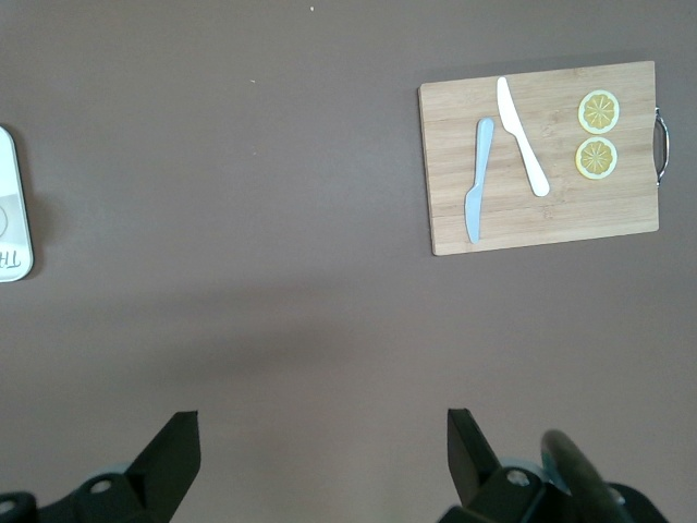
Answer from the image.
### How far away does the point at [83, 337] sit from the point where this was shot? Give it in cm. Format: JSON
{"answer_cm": 61.3}

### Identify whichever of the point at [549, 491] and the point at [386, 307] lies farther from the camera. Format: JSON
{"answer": "point at [386, 307]"}

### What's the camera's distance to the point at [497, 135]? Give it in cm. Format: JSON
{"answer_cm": 58.7}

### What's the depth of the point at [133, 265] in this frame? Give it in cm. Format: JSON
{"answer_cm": 60.4}

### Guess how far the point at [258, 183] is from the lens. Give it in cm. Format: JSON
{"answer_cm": 59.7}

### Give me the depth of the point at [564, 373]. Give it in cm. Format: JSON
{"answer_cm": 64.0}

